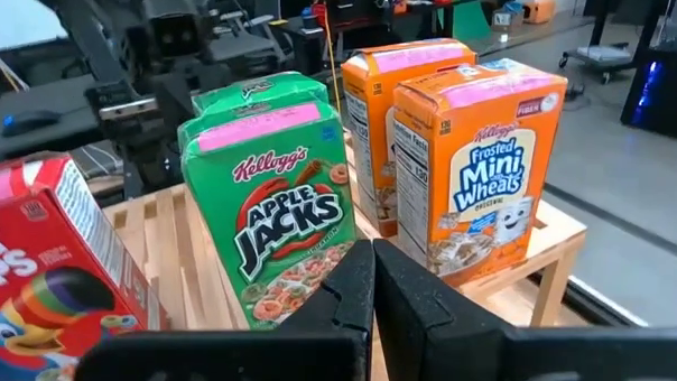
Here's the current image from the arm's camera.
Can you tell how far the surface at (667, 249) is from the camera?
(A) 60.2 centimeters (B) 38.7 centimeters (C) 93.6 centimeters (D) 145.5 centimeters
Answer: D
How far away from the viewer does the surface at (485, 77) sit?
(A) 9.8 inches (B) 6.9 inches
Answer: B
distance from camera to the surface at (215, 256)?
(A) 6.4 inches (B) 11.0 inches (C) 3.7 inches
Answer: B
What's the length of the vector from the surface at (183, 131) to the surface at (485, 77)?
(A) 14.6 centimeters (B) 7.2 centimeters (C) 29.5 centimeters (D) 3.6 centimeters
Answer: A
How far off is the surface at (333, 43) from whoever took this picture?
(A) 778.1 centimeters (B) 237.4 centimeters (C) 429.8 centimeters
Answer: B
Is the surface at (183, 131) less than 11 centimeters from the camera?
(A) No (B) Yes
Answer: A
